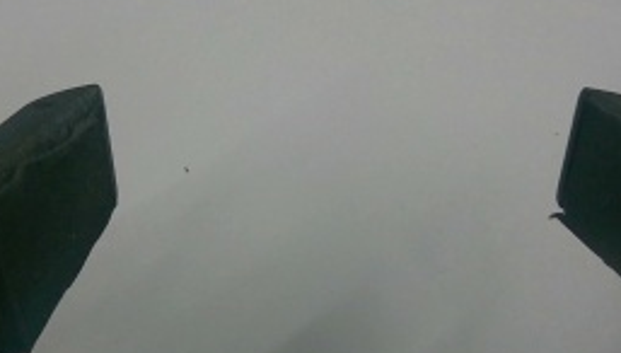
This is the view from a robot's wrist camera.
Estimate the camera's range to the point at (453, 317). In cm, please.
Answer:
Depth: 14.2 cm.
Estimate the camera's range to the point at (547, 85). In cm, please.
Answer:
Depth: 19.3 cm.
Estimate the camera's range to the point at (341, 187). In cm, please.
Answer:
Depth: 16.8 cm.
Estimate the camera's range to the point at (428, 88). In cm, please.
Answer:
Depth: 19.3 cm.
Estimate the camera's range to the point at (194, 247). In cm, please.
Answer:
Depth: 15.5 cm.
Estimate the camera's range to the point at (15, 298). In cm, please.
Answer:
Depth: 6.8 cm.
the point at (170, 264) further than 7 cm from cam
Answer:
Yes.
